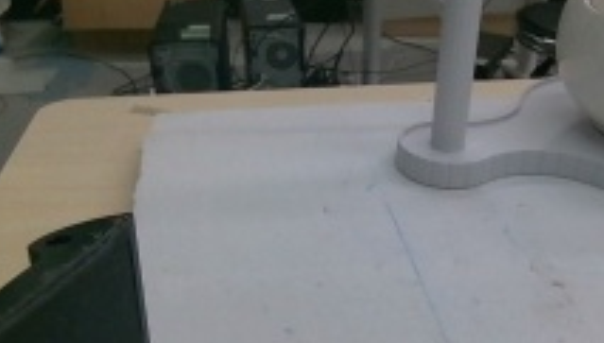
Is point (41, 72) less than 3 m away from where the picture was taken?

Yep

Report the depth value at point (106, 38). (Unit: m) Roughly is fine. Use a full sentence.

Point (106, 38) is at a depth of 2.59 m.

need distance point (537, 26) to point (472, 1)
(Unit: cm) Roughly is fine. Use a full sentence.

The distance of point (537, 26) from point (472, 1) is about 111 cm.

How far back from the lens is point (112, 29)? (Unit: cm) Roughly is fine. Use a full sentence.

From where the picture was taken, point (112, 29) is about 249 cm away.

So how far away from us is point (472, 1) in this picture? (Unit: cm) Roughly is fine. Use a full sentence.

Looking through the camera, point (472, 1) is about 31 cm away.

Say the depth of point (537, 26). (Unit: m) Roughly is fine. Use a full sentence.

The estimated depth of point (537, 26) from the camera is 1.30 m.

